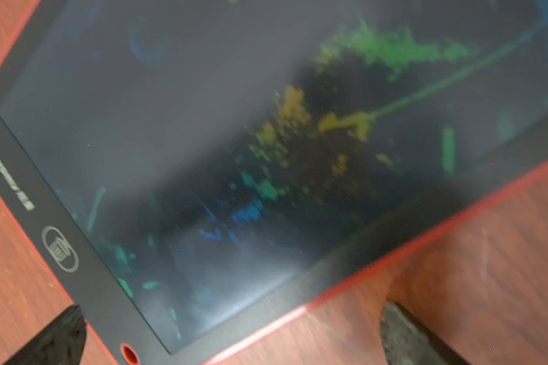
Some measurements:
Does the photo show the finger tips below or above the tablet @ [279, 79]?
below
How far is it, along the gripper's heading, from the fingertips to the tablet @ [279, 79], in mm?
~27mm
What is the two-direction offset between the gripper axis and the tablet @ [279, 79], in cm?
1.2cm right, 6.7cm up
